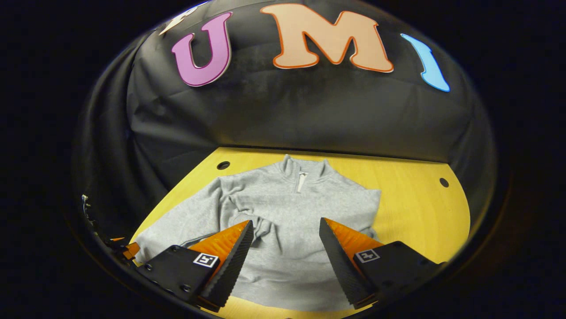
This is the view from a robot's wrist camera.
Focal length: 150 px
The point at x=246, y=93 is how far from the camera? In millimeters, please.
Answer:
~390 millimeters.
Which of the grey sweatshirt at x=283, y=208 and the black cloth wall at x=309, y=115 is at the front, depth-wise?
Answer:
The grey sweatshirt.
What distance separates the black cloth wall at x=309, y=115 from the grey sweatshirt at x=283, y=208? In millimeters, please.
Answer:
~315 millimeters.
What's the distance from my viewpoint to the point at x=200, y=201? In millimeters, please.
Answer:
~340 millimeters.
